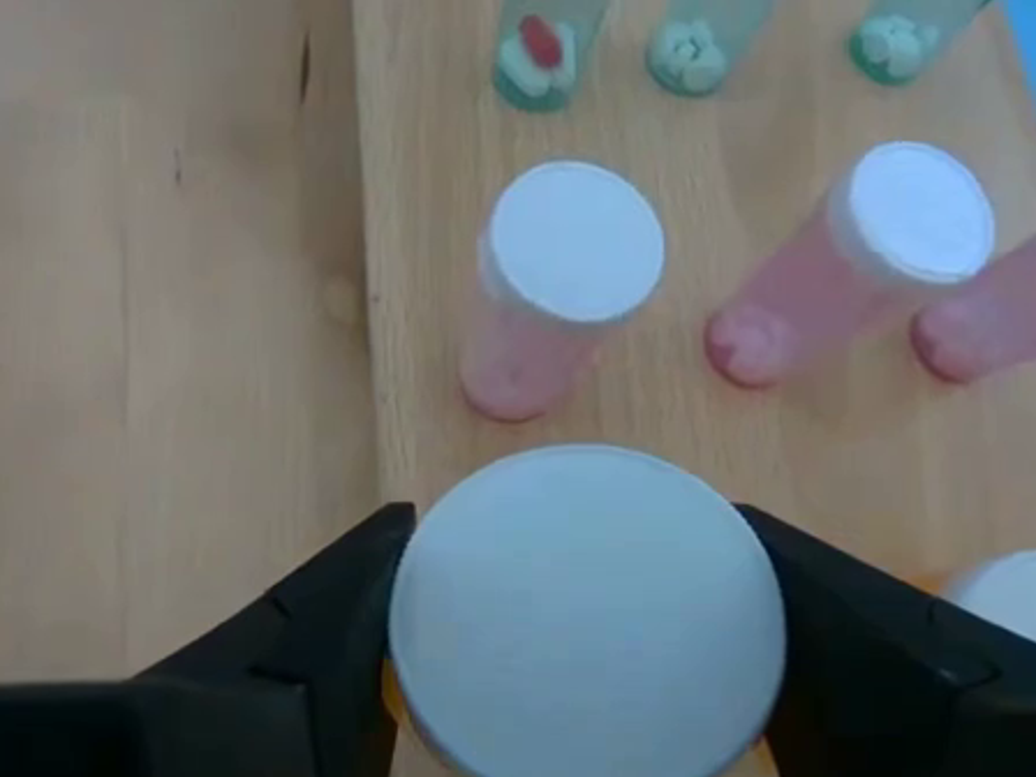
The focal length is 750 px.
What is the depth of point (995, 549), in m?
0.179
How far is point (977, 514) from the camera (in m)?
0.180
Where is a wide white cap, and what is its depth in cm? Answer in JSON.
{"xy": [583, 625], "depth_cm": 8.5}
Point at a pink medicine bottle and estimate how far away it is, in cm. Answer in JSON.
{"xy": [893, 243], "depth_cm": 12.0}
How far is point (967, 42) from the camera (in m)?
0.222
